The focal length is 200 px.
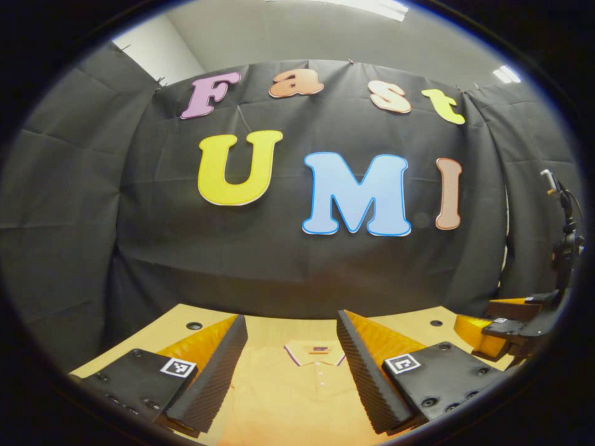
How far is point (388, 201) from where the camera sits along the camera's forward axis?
0.680 m

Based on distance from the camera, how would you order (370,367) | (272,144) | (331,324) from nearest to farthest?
(370,367) → (331,324) → (272,144)

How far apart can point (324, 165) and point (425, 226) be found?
485 millimetres

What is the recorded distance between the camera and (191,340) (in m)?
0.088

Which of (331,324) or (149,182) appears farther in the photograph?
(149,182)

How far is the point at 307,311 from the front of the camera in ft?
2.225

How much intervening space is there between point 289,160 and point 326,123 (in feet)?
0.812

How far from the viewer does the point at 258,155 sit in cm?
72.9

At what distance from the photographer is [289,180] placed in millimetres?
710

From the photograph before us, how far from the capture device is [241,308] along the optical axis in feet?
2.251

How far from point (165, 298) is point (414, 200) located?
3.845 feet

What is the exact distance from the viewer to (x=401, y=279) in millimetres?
677

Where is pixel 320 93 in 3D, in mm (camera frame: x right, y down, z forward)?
(112, -691, 736)

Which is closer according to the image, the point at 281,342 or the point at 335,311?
the point at 281,342

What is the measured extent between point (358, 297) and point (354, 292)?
0.032 m

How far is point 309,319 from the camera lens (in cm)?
66.5

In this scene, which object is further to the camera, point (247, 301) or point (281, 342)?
point (247, 301)

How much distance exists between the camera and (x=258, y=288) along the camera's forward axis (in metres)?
0.686

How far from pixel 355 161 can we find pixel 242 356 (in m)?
0.838

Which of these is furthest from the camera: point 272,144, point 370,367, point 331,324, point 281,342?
point 272,144

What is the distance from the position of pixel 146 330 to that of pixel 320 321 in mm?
635

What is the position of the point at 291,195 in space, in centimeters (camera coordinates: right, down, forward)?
(-2.1, -11.3, 70.6)

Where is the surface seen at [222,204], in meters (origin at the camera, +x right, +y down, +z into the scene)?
(-0.288, -0.084, 0.719)
